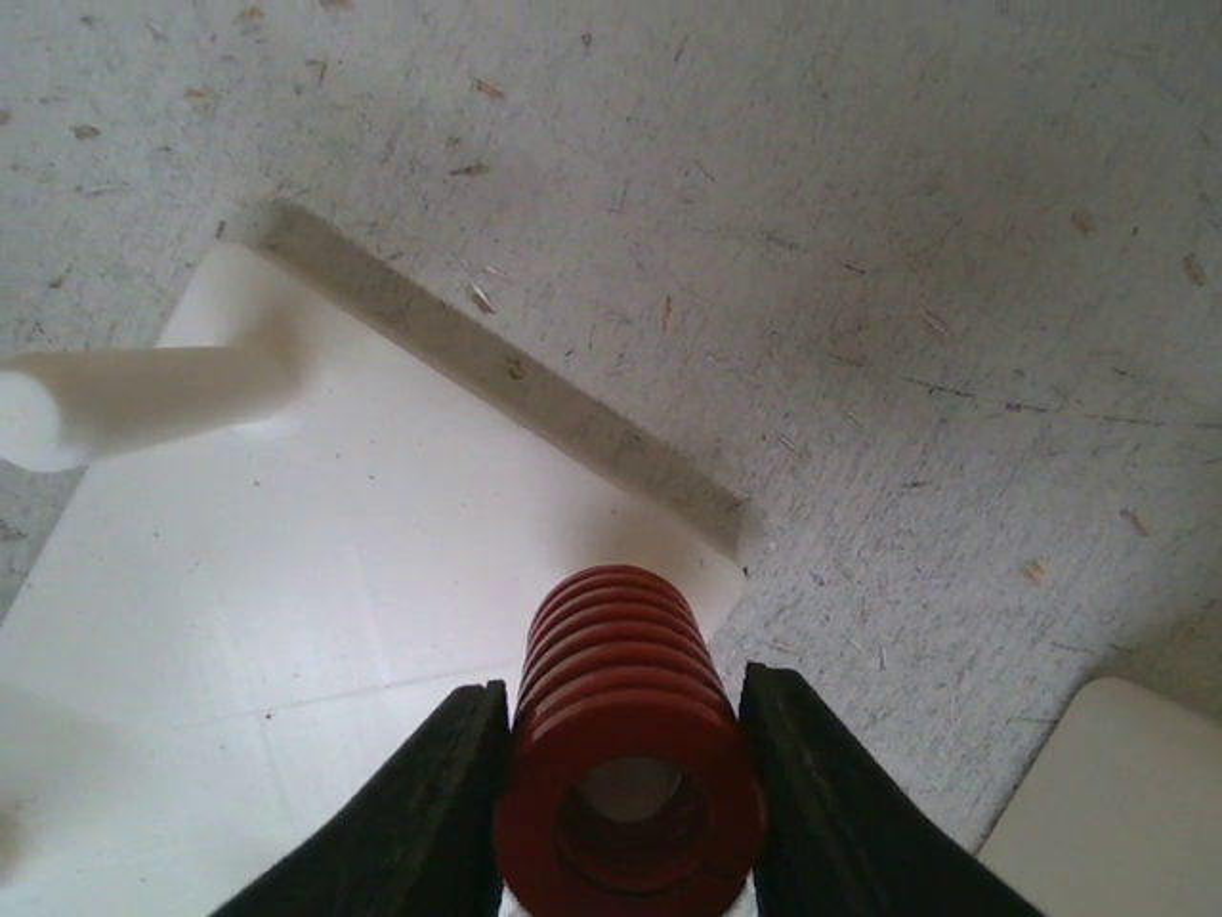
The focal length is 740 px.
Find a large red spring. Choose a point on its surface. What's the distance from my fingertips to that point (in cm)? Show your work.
Where the fingertips would meet: at (612, 711), depth ≈ 9.6 cm
Large red spring: at (631, 810), depth ≈ 9.2 cm
Ahead = object depth − fingertip depth = 9.2 − 9.6 = -0.4 cm
Right of the fingertips ≈ 0.2 cm
Down from the fingertips ≈ 1.1 cm
Total distance = √(ahead² + right² + down²) = √((-0.4)² + 0.2² + 1.1²) = 1.2 cm
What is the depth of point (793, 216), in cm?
14.6
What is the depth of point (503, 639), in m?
0.157
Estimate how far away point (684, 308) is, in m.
0.149
